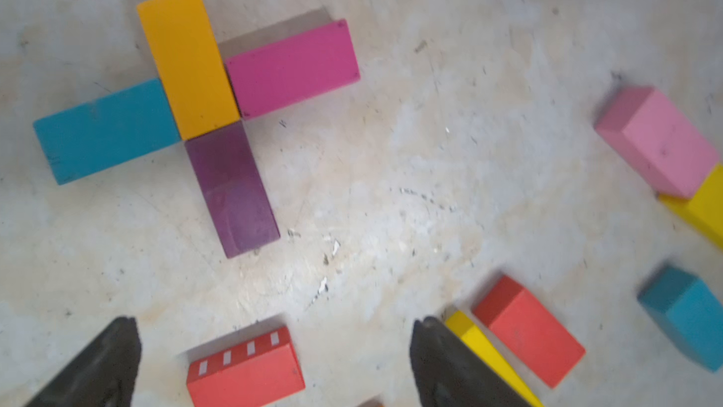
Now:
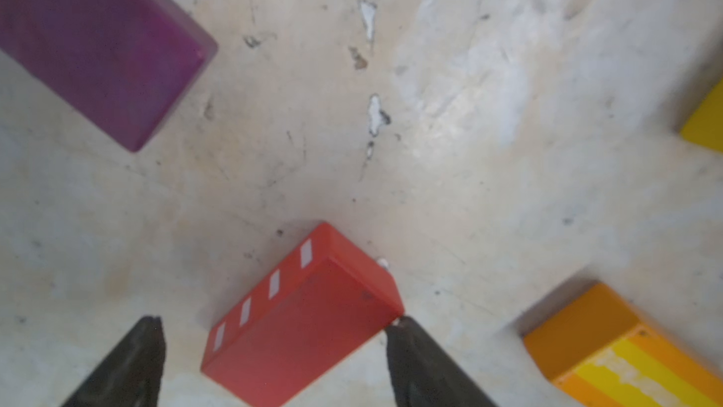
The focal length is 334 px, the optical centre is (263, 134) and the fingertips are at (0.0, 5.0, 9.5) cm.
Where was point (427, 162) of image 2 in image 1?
[334, 315]
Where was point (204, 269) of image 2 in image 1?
[207, 325]
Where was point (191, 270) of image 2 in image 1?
[200, 323]
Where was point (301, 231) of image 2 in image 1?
[269, 325]
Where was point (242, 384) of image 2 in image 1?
[204, 403]
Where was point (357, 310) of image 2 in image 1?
[289, 377]
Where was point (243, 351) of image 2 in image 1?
[218, 380]
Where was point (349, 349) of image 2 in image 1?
[279, 396]
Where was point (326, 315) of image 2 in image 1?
[270, 374]
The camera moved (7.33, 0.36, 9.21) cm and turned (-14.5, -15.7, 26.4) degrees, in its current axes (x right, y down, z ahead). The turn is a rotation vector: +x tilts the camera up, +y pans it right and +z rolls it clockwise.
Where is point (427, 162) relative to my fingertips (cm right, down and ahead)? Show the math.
In image 1: (334, 315)
Lens distortion: small, but non-square pixels can throw off triangulation
Estimated depth ≈ 8.4 cm
Right of the camera = (x − centre x) × depth ÷ focal length = (427 − 263) × 8.4 ÷ 334 = 4.1 cm
Down from the camera = (y − centre y) × depth ÷ focal length = (162 − 134) × 8.4 ÷ 334 = 0.7 cm
Offset = (right, down, depth) − fingertips = (4.1, 0.7, 8.4) − (0.0, 5.0, 9.5) = (4.1, -4.3, -1.1) cm
Would closing now pinch that exact spot? no
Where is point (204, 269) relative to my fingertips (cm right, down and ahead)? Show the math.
In image 1: (207, 325)
Lens distortion: small
With the camera's turn undone = (207, 325) rotated by (14.5, 15.7, -26.4) degrees = (363, 215)
Parallax in x = 363 − 204 = 159 px
Pixels from centre = 363 − 263 = 100 px
Depth = (focal length × move right − pixels from centre × move ahead) ÷ parallax = (334 × 7.33 − 100 × 9.21) ÷ 159 = (2448.22 − 921) ÷ 159 = 1527.22 ÷ 159 = 9.6 cm
Right of the camera ≈ -1.7 cm
Down from the camera ≈ 3.6 cm
Offset = (right, down, depth) − fingertips = (-1.7, 3.6, 9.6) − (0.0, 5.0, 9.5) = (-1.7, -1.4, 0.1) cm
Would closing now pinch that exact spot? maybe
